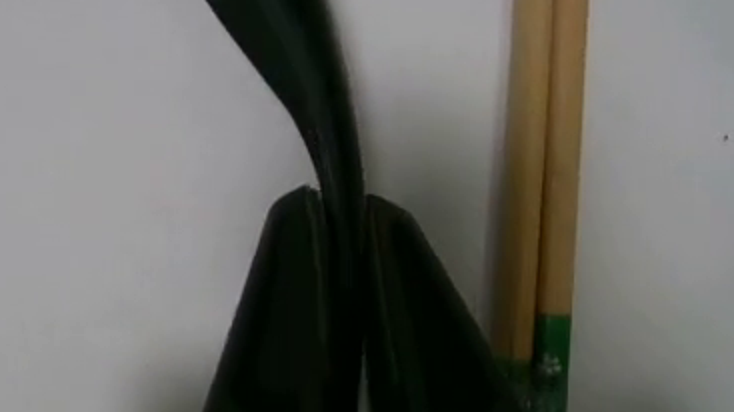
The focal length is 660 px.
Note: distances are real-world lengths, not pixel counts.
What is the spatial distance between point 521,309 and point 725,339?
0.05 meters

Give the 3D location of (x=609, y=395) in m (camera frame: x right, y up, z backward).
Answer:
(0.053, -0.042, -0.149)

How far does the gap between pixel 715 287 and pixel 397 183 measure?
2.91 inches

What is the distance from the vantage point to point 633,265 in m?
0.15

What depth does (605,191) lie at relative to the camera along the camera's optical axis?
0.487ft

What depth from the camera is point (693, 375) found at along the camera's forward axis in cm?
15.0

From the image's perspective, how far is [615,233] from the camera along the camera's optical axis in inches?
5.85

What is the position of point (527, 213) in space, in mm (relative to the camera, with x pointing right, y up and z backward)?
(33, -2, -140)

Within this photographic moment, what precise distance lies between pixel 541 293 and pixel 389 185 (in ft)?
0.13

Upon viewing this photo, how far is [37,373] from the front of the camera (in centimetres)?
13.0

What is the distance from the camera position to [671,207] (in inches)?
5.91

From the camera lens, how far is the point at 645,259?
150 mm

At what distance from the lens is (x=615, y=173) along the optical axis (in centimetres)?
14.9

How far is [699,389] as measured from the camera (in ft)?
0.49

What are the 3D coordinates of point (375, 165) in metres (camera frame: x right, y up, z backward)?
(0.001, 0.009, -0.140)
